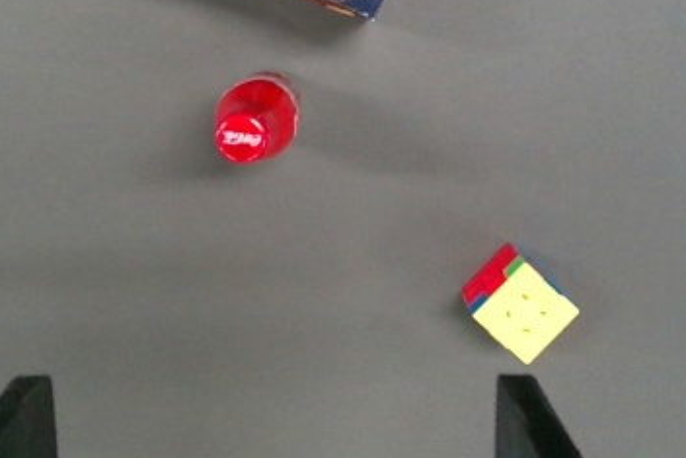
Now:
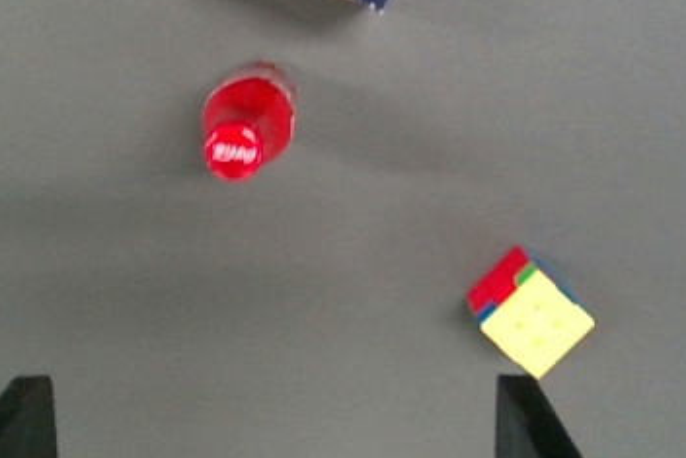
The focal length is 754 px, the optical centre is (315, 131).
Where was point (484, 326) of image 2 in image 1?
[476, 315]
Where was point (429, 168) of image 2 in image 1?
[424, 171]
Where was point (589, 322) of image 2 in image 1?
[574, 310]
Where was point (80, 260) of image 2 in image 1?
[103, 257]
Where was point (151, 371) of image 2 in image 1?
[167, 363]
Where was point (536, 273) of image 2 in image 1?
[524, 265]
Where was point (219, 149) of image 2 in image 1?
[228, 135]
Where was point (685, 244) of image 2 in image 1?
[666, 242]
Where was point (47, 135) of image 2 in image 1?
[74, 141]
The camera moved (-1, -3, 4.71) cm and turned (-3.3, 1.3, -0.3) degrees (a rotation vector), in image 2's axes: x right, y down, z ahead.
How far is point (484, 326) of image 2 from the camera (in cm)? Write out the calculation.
Match in image 1: (476, 315)
Lens distortion: small
With the camera's turn undone = (476, 315) rotated by (3.3, -1.3, 0.3) degrees = (456, 270)
Shift in y = 270 - 326 = -56 px
Pixels from centre = 270 - 131 = 139 px
Depth = (focal length * move down - pixels from centre * move ahead) / shift = (754 * (-3) - 139 * 4.71) / (-56) = (-2262 - 654.69) / (-56) = -2916.69 / (-56) = 52.1 cm
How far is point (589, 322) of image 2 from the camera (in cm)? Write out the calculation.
Match in image 1: (574, 310)
Lens distortion: small
With the camera's turn undone = (574, 310) rotated by (3.3, -1.3, 0.3) degrees = (551, 265)
Shift in y = 265 - 322 = -57 px
Pixels from centre = 265 - 131 = 134 px
Depth = (focal length * move down - pixels from centre * move ahead) / shift = (754 * (-3) - 134 * 4.71) / (-57) = (-2262 - 631.14) / (-57) = -2893.14 / (-57) = 50.8 cm
